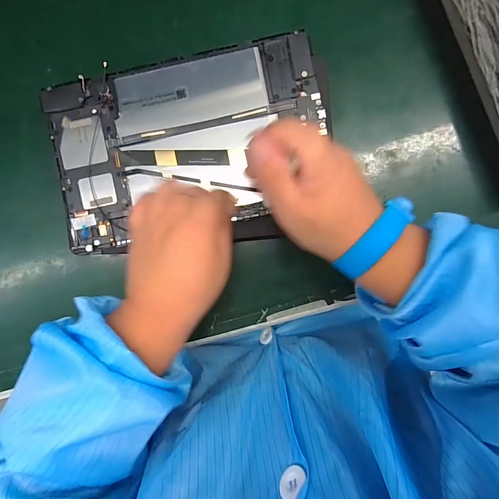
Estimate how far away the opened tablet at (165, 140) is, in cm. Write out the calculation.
Opposite edges: (60, 179), (331, 125)
True size ≈ 24.5 cm
Size in pixels = √((331 - 60)² + (179 - 125)²) = 276 px
Focal length ≈ 310 px
Distance from the camera = focal length × true size / size in pixels = 310 × 24.5 / 276 = 27.5 cm
